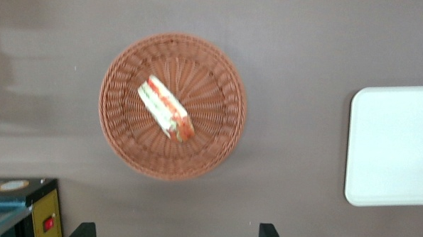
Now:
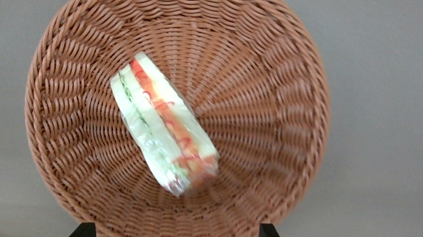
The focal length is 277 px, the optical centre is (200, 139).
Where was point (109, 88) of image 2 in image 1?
[137, 93]
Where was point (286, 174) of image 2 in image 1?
[229, 131]
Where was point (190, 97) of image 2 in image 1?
[178, 95]
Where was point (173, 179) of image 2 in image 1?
[170, 126]
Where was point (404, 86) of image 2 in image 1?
[290, 82]
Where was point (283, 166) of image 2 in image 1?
[228, 128]
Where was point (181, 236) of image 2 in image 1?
[178, 168]
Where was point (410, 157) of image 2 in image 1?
[300, 119]
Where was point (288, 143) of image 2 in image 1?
[230, 116]
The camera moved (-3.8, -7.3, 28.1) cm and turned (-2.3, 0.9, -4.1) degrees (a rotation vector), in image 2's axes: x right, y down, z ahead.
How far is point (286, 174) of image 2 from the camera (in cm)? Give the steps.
Match in image 1: (229, 131)
Lens distortion: small
With the camera's turn undone = (229, 131) rotated by (2.3, -0.9, 4.1) degrees = (226, 122)
Disparity in x = 226 - 286 = -60 px
Pixels from centre = 226 - 200 = 26 px
Depth = (focal length · move right - pixels from centre · move ahead) / disparity = (277 · (-3.8) - 26 · 28.1) / (-60) = (-1052.6 - 730.6) / (-60) = -1783.2 / (-60) = 29.7 cm
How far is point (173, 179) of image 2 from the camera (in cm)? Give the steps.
Match in image 1: (170, 126)
Lens distortion: small
With the camera's turn undone = (170, 126) rotated by (2.3, -0.9, 4.1) degrees = (167, 113)
Disparity in y = 113 - 179 = -66 px
Pixels from centre = 113 - 139 = -26 px
Depth = (focal length · move down - pixels from centre · move ahead) / disparity = (277 · (-7.3) - (-26) · 28.1) / (-66) = (-2022.1 - (-730.6)) / (-66) = -1291.5 / (-66) = 19.6 cm
